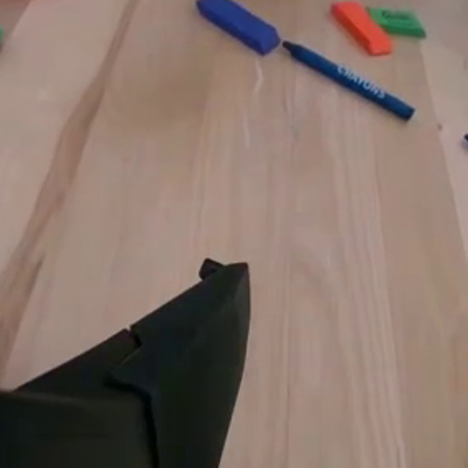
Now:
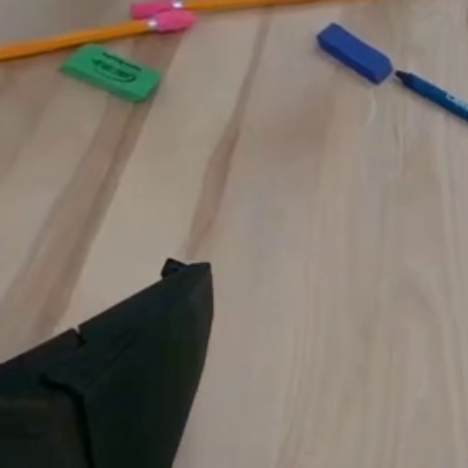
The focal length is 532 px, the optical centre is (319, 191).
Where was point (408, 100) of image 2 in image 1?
[297, 72]
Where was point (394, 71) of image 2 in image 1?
[282, 42]
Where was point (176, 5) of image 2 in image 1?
out of view
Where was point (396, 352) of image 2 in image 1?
[287, 335]
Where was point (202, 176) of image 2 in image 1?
[53, 144]
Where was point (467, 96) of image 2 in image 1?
[359, 71]
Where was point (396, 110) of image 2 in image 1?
[284, 82]
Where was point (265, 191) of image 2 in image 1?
[132, 161]
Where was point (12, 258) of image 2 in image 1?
out of view
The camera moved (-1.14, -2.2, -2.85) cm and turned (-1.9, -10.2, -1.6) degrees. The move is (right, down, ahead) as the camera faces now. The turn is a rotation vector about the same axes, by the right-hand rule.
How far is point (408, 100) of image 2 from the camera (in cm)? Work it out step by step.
In image 1: (297, 72)
Lens distortion: small
With the camera's turn undone = (297, 72) rotated by (1.9, 10.2, 1.6) degrees = (396, 53)
Disparity in y = 53 - 100 = -47 px
Pixels from centre = 53 - 191 = -138 px
Depth = (focal length × move down - pixels from centre × move ahead) / disparity = (532 × (-2.2) - (-138) × (-2.85)) / (-47) = (-1170.4 - 393.3) / (-47) = -1563.7 / (-47) = 33.3 cm
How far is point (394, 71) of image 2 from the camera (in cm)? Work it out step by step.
In image 1: (282, 42)
Lens distortion: small
With the camera's turn undone = (282, 42) rotated by (1.9, 10.2, 1.6) degrees = (382, 22)
Disparity in y = 22 - 71 = -49 px
Pixels from centre = 22 - 191 = -169 px
Depth = (focal length × move down - pixels from centre × move ahead) / disparity = (532 × (-2.2) - (-169) × (-2.85)) / (-49) = (-1170.4 - 481.65) / (-49) = -1652.05 / (-49) = 33.7 cm
